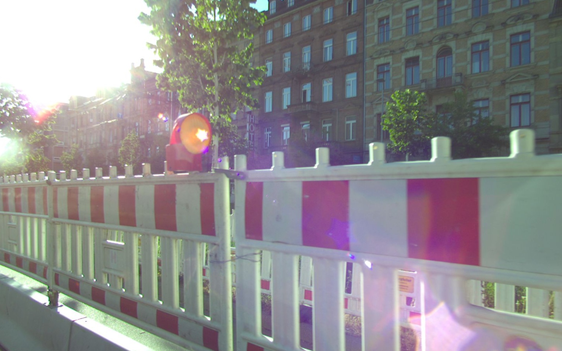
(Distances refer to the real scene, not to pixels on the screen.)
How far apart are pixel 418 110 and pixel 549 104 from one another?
50.6 feet

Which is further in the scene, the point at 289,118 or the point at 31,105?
the point at 289,118

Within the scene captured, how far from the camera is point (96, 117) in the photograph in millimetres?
61002

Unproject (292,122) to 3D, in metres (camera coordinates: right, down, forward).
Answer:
(1.02, -4.88, 34.84)

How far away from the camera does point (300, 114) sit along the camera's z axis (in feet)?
111

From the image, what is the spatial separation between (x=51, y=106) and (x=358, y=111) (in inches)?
952

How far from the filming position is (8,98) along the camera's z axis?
1143cm

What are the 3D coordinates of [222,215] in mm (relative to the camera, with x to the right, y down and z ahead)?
(-2817, 1904, 17253)

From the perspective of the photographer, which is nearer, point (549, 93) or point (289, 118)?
point (549, 93)

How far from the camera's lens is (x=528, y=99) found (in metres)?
25.0

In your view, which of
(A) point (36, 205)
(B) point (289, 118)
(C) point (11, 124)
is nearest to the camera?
(A) point (36, 205)

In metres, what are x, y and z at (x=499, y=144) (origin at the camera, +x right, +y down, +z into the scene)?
(12.05, -1.66, 21.13)

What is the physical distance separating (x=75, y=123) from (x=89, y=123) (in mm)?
5322

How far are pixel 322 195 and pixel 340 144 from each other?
4.74 m

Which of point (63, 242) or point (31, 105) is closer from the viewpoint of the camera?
point (63, 242)

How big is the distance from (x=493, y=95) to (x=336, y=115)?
1176 centimetres

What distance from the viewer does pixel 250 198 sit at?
136 ft

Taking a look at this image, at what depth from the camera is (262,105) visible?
6716mm

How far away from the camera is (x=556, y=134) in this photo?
23.5 metres

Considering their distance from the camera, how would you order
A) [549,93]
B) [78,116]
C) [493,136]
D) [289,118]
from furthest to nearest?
[78,116] → [289,118] → [549,93] → [493,136]

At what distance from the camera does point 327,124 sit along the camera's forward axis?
33402mm

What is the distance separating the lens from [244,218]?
16.7m

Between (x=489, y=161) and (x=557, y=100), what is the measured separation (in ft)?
21.8
